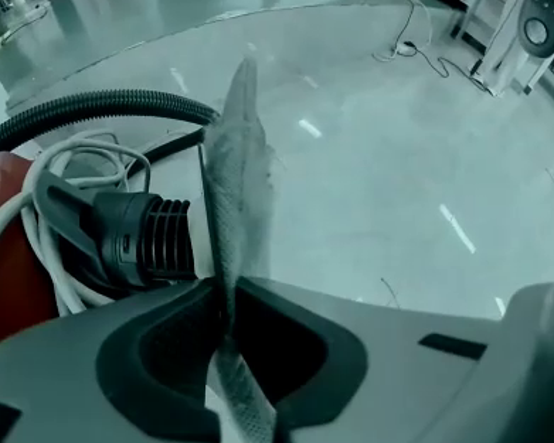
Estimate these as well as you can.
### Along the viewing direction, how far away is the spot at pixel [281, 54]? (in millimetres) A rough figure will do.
It's about 579 millimetres away.

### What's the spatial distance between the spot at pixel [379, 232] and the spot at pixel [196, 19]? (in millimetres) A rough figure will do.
They're about 734 millimetres apart.

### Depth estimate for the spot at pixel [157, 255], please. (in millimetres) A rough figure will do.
Roughly 115 millimetres.

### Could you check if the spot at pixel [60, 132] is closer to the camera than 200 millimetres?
No.

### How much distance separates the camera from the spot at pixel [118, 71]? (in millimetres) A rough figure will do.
It's about 307 millimetres away.

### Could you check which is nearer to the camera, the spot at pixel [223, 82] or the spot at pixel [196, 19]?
The spot at pixel [196, 19] is nearer the lens.

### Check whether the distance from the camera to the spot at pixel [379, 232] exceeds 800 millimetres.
No.

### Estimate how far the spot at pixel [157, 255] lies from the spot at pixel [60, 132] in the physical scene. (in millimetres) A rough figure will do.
About 527 millimetres apart.

